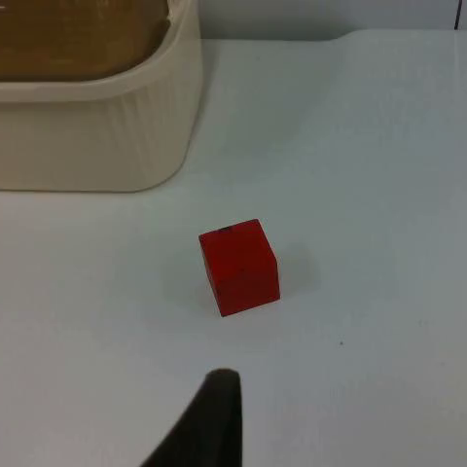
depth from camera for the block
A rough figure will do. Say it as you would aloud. forty-two centimetres
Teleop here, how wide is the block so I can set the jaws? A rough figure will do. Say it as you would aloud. five centimetres
